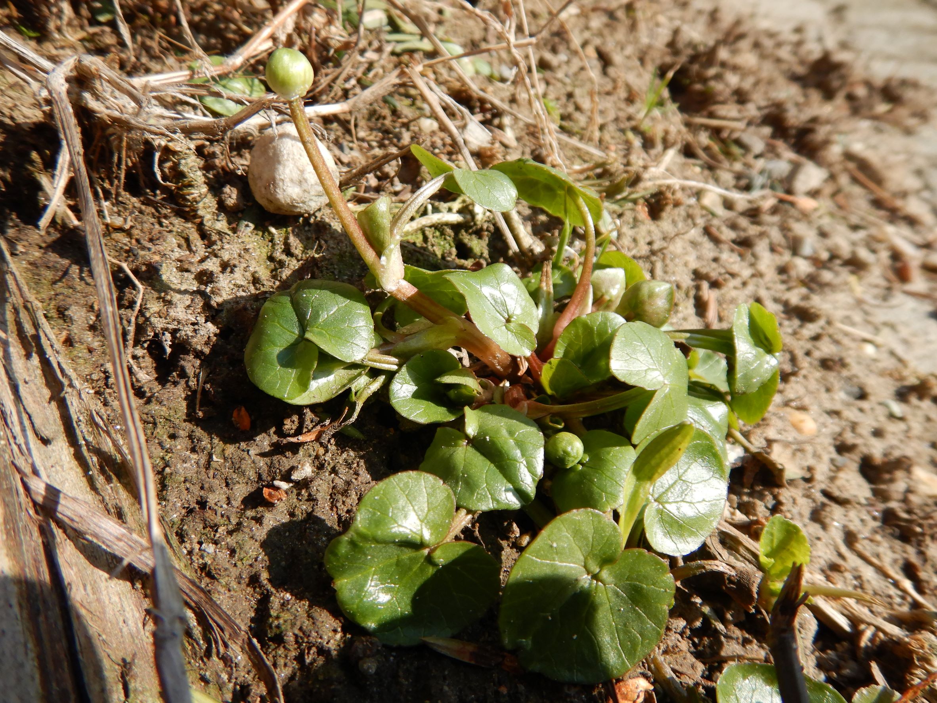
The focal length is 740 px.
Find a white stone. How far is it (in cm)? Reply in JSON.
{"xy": [286, 173], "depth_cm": 12.0}
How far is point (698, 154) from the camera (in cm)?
17.9
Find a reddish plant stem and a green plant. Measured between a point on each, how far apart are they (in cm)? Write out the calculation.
Reddish plant stem: at (376, 264), depth ≈ 10.9 cm
Green plant: at (522, 423), depth ≈ 10.8 cm
Offset in the image plane ≈ 3.2 cm
Depth offset = 10.9 − 10.8 = 0.1 cm
Total distance = √(offset in the image plane² + depth offset²) = √(3.2² + 0.1²) = 3.2 cm
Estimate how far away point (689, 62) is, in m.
0.192
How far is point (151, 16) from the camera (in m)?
0.137
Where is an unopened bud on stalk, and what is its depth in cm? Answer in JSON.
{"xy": [647, 303], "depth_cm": 12.2}
